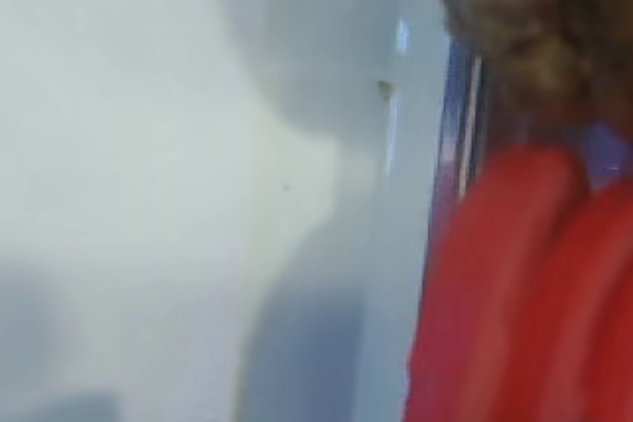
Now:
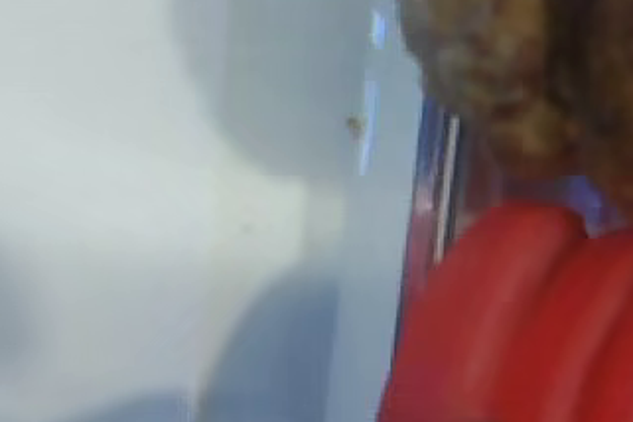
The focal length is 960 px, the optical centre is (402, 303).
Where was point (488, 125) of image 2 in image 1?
[506, 62]
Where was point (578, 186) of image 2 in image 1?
[593, 128]
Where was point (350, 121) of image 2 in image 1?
[380, 83]
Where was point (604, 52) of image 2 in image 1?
out of view
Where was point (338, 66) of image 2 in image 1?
[369, 33]
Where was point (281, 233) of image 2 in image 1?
[315, 192]
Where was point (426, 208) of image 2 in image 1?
[451, 154]
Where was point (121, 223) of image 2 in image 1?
[167, 182]
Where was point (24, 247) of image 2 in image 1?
[78, 203]
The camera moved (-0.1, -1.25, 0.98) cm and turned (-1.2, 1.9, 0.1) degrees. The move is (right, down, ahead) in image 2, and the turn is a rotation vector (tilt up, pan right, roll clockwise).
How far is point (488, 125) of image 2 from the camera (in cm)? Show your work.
Match in image 1: (506, 62)
Lens distortion: small
Corrected for the turn = (506, 62) rotated by (1.2, -1.9, -0.1) degrees = (474, 41)
Shift in y = 41 − 125 = -84 px
Pixels from centre = 41 − 303 = -262 px
Depth = (focal length × move down − pixels from centre × move ahead) ÷ shift = (960 × (-1.25) − (-262) × 0.98) ÷ (-84) = (-1200 − (-256.76)) ÷ (-84) = -943.24 ÷ (-84) = 11.2 cm
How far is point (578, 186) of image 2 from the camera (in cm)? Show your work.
Match in image 1: (593, 128)
Lens distortion: small
Corrected for the turn = (593, 128) rotated by (1.2, -1.9, -0.1) degrees = (560, 108)
Shift in y = 108 − 186 = -78 px
Pixels from centre = 108 − 303 = -195 px
Depth = (focal length × move down − pixels from centre × move ahead) ÷ shift = (960 × (-1.25) − (-195) × 0.98) ÷ (-78) = (-1200 − (-191.1)) ÷ (-78) = -1008.9 ÷ (-78) = 12.9 cm
